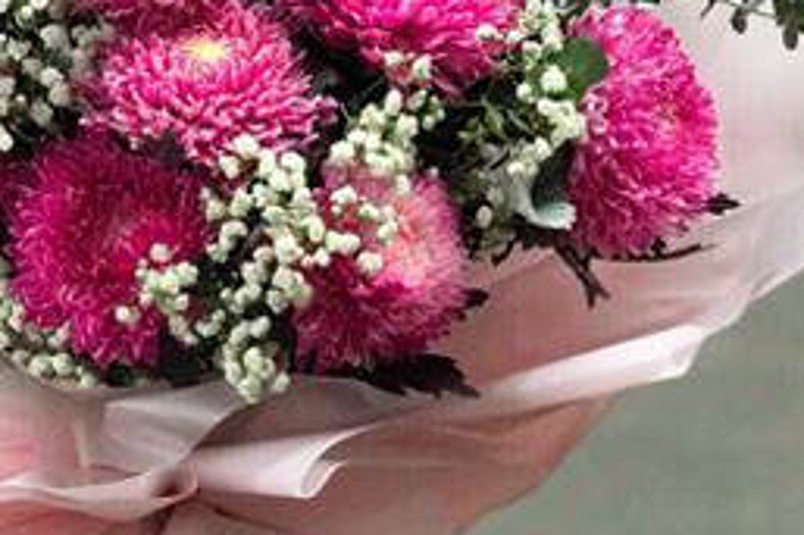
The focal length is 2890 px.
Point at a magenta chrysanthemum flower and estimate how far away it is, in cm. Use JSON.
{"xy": [642, 139], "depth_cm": 113.2}
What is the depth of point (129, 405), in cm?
114.6
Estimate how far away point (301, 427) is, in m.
1.16
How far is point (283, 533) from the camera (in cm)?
120.5
